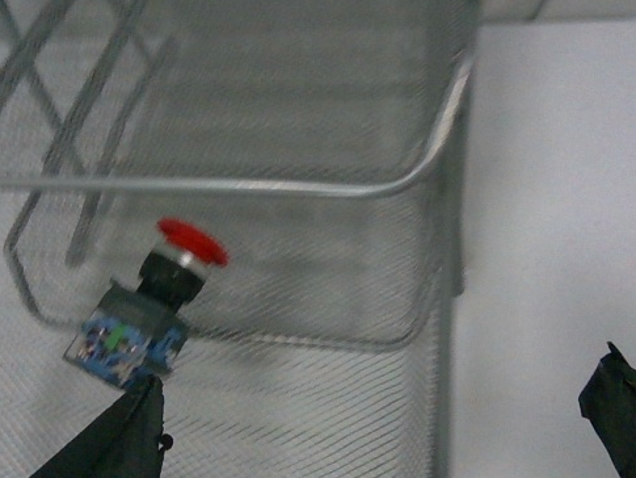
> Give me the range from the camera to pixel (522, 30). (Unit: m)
It's roughly 0.489 m from the lens.
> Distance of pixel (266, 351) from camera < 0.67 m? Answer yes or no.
yes
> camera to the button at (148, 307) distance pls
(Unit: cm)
22.9 cm or so.
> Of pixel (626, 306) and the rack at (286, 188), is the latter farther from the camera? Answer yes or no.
no
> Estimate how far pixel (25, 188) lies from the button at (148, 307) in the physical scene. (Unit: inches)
Roughly 3.0 in.
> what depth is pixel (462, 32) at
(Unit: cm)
I'd say 20.5 cm.
